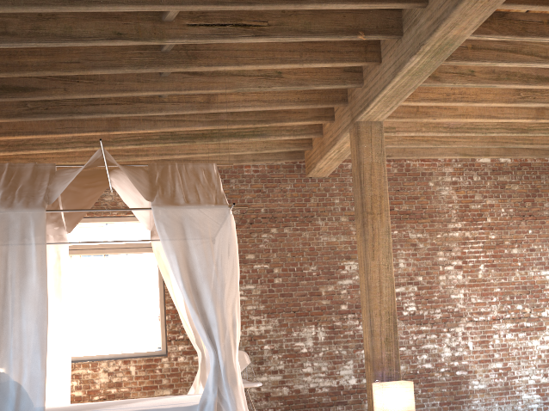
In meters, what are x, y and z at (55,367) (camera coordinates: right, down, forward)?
(-2.18, 1.63, 7.70)

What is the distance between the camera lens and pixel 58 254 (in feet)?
25.9

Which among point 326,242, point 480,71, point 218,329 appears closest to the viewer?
point 218,329

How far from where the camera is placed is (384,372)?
728 cm

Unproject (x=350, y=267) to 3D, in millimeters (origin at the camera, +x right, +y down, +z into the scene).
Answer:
(1028, 839, 10148)

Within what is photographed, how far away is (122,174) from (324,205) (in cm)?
356

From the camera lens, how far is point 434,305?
10.2 metres

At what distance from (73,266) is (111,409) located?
3.76 m

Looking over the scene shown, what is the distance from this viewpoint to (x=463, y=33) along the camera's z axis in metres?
5.66

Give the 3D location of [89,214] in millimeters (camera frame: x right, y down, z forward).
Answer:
(-2287, 126, 9734)

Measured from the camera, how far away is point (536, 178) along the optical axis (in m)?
10.9

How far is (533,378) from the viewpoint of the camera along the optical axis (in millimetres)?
10268

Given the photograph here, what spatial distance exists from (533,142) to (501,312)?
94.4 inches

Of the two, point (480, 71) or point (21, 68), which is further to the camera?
point (480, 71)

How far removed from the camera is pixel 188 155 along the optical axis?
9.42 meters

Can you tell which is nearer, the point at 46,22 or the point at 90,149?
the point at 46,22

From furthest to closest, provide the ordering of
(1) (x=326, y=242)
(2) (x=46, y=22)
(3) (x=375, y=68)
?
(1) (x=326, y=242) > (3) (x=375, y=68) > (2) (x=46, y=22)

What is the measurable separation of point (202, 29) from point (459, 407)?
6491 millimetres

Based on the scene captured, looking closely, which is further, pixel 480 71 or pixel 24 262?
pixel 480 71

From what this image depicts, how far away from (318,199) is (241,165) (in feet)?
3.69

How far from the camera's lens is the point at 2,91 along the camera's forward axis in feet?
22.5

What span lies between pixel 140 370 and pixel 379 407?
3.63 metres

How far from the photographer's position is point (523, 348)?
10.3m
